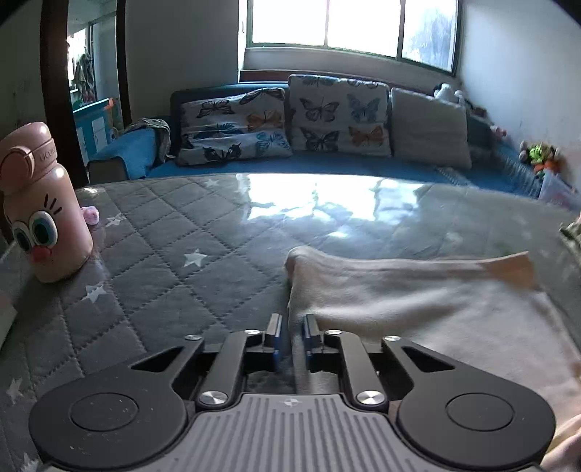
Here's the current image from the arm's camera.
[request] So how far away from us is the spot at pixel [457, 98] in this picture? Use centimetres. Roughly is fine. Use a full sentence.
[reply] In camera coordinates, the spot at pixel [457, 98] has a depth of 149 centimetres.
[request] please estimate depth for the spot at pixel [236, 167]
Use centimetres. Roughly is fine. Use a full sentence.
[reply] The distance from the camera to the spot at pixel [236, 167] is 124 centimetres.
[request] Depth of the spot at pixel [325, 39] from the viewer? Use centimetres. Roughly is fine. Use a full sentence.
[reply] The z-distance from the camera to the spot at pixel [325, 39] is 185 centimetres.
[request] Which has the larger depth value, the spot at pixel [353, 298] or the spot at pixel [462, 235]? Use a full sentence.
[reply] Of the two, the spot at pixel [353, 298] and the spot at pixel [462, 235], the farther is the spot at pixel [462, 235].
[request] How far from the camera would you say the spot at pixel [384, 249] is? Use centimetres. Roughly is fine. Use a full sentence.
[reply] The estimated depth of the spot at pixel [384, 249] from the camera is 26 centimetres.
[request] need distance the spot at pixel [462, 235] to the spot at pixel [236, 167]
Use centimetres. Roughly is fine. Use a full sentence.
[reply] The vector from the spot at pixel [462, 235] to the spot at pixel [236, 167] has a length of 114 centimetres.
